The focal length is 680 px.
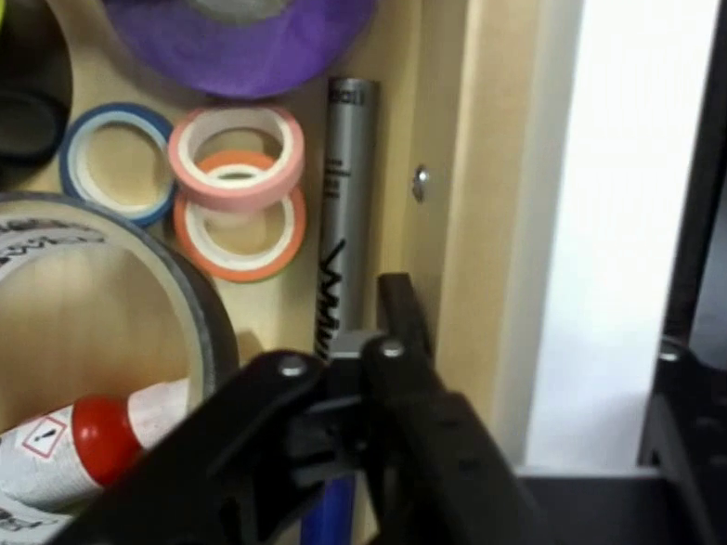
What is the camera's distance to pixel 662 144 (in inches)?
4.03

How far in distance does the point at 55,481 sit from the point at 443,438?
185mm

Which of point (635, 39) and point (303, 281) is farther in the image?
point (303, 281)

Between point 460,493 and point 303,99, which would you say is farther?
point 303,99

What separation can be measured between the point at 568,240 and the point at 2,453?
0.216m

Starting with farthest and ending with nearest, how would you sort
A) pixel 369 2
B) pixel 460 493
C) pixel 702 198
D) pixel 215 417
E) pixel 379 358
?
pixel 702 198
pixel 369 2
pixel 379 358
pixel 215 417
pixel 460 493

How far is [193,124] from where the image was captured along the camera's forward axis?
21.9cm

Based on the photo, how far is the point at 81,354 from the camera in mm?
253

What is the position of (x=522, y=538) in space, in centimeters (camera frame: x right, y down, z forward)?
(1.7, 2.9, 7.5)

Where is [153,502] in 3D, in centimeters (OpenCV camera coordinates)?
(-2.7, 2.9, 8.7)

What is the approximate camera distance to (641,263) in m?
0.106

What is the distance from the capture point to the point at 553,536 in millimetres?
75

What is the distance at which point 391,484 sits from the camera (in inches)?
4.39

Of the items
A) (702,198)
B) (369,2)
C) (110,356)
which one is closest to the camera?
(369,2)

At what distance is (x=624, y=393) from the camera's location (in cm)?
11.0

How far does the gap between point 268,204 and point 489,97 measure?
0.127 meters

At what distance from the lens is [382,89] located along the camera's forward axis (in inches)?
9.01

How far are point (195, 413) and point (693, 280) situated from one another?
3.141 feet

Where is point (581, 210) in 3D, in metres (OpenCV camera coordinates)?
(0.033, -0.010, 0.104)

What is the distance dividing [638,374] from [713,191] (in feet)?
2.982

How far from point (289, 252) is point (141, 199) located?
55 mm

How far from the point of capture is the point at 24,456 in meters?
0.234
